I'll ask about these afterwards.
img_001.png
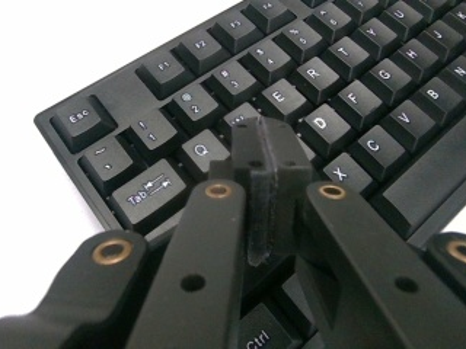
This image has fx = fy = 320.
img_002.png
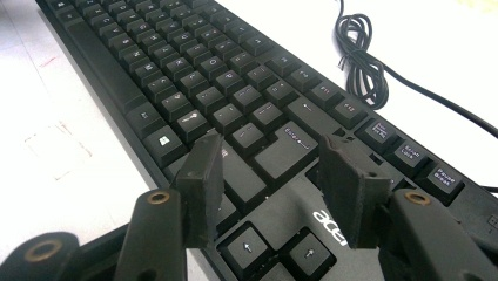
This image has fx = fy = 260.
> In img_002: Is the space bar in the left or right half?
left
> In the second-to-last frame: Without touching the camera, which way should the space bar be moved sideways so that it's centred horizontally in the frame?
left
